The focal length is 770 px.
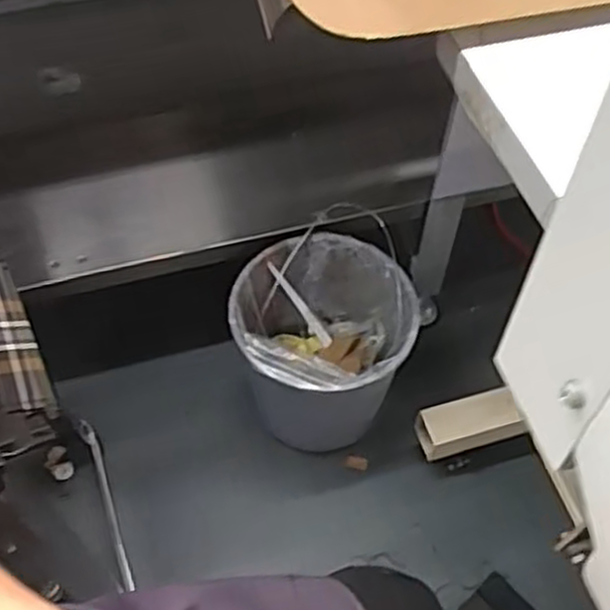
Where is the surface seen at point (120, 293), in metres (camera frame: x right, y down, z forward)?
(-0.301, -0.017, 1.258)

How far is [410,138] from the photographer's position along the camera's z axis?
120.4cm

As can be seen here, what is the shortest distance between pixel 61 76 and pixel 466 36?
2.785 feet

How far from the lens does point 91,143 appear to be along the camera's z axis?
1262mm

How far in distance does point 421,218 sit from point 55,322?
2.041ft

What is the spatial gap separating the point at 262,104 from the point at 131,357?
0.487 m

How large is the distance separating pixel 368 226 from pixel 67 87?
59.3 cm

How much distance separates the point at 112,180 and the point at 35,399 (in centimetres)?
56.5

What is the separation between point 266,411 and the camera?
1.203 meters

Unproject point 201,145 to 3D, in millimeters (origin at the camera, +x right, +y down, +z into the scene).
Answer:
(-170, -259, 1270)

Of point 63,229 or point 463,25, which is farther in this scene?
point 63,229

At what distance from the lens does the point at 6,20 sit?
4.746 feet

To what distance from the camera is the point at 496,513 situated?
1.138 m

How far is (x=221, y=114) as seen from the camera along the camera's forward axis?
1.297 meters

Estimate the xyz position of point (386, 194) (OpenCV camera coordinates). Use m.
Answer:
(0.126, -0.169, 1.182)

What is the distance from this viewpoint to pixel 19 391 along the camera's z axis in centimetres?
67.2

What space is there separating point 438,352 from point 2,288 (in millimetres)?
745

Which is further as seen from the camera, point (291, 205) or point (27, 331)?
point (291, 205)

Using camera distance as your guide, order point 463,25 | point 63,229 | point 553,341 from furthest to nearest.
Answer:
point 63,229, point 463,25, point 553,341

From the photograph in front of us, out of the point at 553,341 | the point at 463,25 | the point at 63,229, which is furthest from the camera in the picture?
the point at 63,229

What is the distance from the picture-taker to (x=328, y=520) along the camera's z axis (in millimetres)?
1162

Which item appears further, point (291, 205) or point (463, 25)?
point (291, 205)

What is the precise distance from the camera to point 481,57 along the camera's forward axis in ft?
2.380
